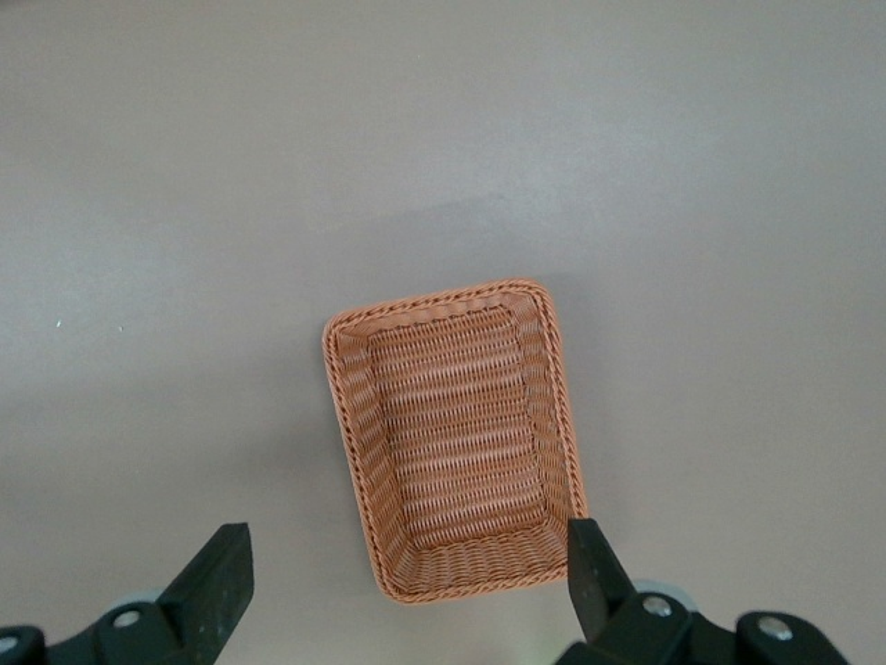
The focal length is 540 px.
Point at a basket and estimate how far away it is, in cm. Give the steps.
Position in the image: (447, 381)
Endpoints: (432, 295), (488, 590)
Size in the image = sqrt((488 - 432)^2 + (590 - 295)^2) = 300 px
True size ≈ 33.4 cm
Depth = focal length * true size / size in the image = 540 * 33.4 / 300 = 60.1 cm
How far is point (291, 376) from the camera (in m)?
0.62
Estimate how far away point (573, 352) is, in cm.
61.2
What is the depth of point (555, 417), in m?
0.57
